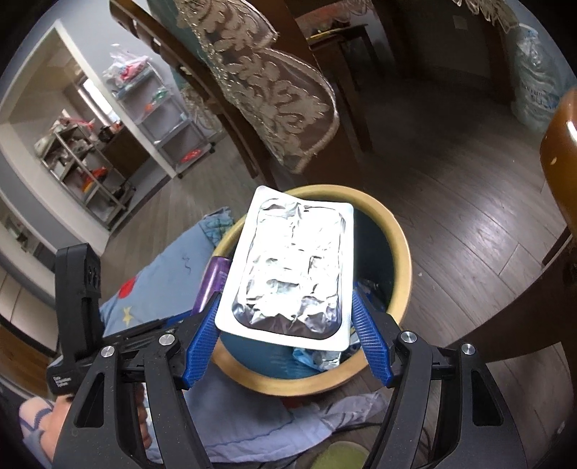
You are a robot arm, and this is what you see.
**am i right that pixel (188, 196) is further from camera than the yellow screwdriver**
No yellow screwdriver visible.

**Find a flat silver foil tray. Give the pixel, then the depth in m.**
(292, 267), 0.116 metres

